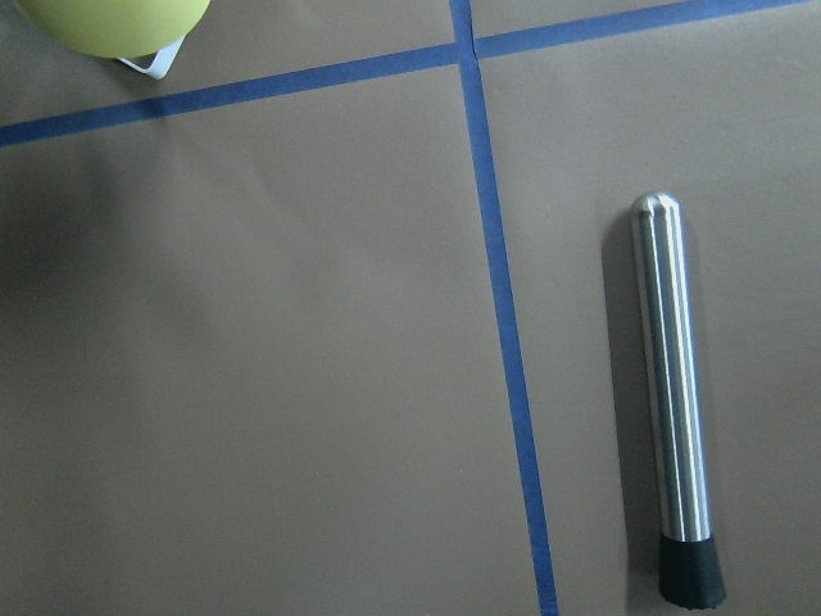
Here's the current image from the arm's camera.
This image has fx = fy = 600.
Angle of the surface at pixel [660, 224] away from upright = 83 degrees
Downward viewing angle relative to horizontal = 83 degrees
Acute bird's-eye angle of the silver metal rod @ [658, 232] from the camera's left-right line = 82 degrees
